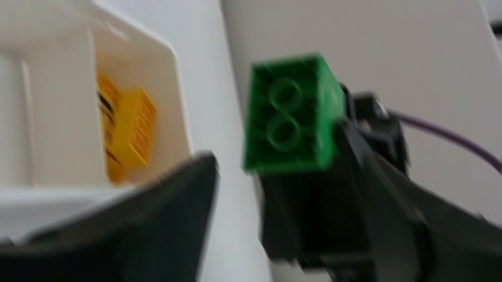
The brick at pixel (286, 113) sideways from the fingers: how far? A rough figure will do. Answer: 3 millimeters left, more or less.
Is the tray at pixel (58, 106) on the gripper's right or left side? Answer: I'd say left.
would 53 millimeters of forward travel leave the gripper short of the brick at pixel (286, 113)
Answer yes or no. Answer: No.
